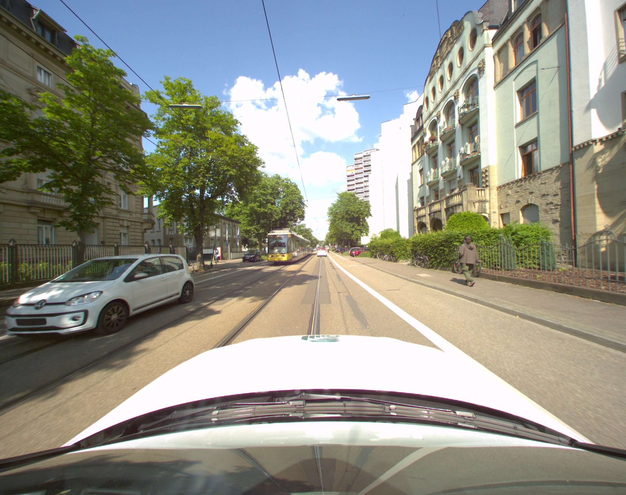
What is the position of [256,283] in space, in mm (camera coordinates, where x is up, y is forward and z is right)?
(-1692, 10724, -2795)

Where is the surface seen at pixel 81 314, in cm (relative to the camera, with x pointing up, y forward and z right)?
(-117, 406, -409)

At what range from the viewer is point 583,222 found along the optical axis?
35.9 feet

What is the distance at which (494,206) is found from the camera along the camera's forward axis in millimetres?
16330

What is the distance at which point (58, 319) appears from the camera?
393 centimetres

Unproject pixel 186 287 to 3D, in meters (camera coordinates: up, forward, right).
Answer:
(-1.19, 6.85, -3.83)

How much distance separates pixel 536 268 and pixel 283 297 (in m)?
11.6

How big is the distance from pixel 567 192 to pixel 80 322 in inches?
738

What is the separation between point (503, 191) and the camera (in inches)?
624

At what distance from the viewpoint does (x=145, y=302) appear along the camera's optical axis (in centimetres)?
527

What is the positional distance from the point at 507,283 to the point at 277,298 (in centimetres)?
771

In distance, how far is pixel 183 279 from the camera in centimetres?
673

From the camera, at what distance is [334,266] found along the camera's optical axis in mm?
19674

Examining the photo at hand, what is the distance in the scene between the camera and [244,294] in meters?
8.09

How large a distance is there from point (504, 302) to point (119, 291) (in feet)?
28.0

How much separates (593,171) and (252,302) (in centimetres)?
1546

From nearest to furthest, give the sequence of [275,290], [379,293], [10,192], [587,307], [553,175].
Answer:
[587,307] → [379,293] → [275,290] → [553,175] → [10,192]

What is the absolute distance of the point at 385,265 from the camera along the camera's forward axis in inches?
704

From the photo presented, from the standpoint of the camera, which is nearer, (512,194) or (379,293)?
(379,293)

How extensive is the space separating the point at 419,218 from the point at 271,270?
658 inches

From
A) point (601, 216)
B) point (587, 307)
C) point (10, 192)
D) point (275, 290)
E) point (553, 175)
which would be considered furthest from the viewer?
point (10, 192)

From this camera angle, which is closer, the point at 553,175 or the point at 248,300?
the point at 248,300

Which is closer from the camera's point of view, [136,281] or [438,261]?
[136,281]
